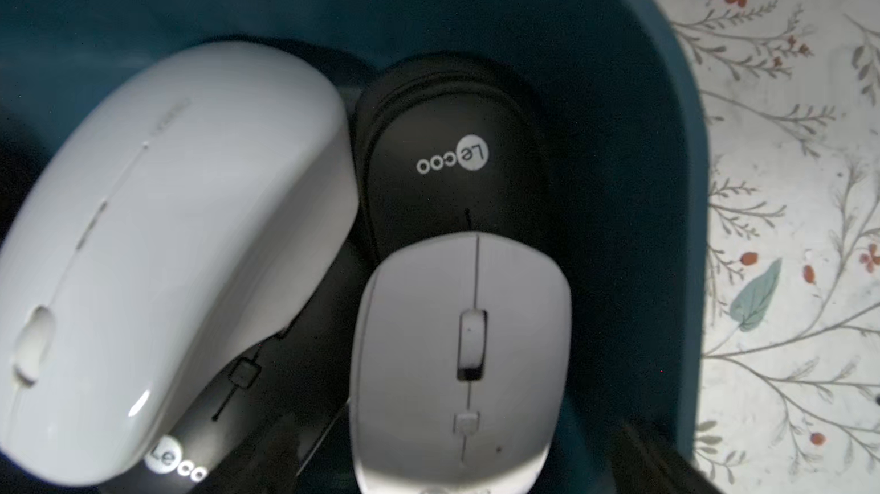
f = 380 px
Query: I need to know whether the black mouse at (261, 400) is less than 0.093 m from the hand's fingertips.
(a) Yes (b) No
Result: a
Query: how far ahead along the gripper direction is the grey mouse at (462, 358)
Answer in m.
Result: 0.006 m.
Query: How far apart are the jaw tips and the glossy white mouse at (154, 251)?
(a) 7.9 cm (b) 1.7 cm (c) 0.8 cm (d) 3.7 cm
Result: a
